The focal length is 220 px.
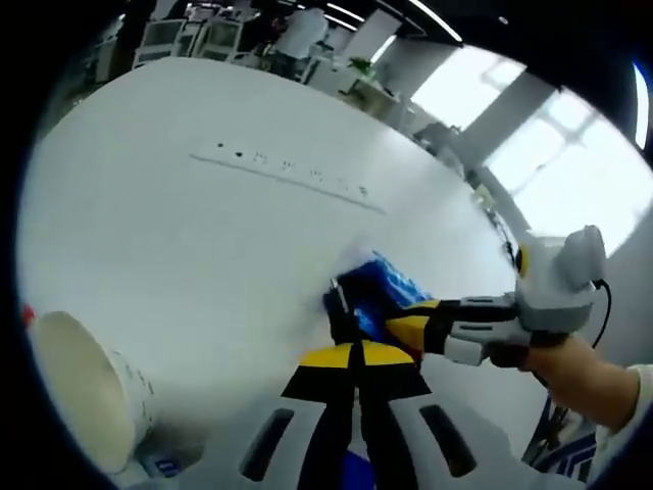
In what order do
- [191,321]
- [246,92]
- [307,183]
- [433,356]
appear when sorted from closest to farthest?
1. [191,321]
2. [433,356]
3. [307,183]
4. [246,92]

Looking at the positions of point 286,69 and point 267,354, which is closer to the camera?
point 267,354

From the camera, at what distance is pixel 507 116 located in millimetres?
1739

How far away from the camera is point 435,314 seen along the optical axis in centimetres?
19.1

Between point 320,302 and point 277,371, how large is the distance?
0.244 ft

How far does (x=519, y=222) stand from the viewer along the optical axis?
1.691 meters

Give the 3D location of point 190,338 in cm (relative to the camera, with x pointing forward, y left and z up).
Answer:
(11.4, 11.1, -6.1)

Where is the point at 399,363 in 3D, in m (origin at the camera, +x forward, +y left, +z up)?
(0.083, -0.022, -0.048)

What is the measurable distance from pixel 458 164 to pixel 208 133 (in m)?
1.898

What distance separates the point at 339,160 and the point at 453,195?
519 mm

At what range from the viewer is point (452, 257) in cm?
39.9

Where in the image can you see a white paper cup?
[87,393]

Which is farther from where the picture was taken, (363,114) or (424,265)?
(363,114)

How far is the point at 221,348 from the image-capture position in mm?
124

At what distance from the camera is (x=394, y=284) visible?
226 mm

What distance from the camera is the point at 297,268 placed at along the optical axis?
19.9 cm

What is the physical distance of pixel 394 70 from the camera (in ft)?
11.890

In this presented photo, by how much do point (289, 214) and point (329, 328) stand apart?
5.00 inches
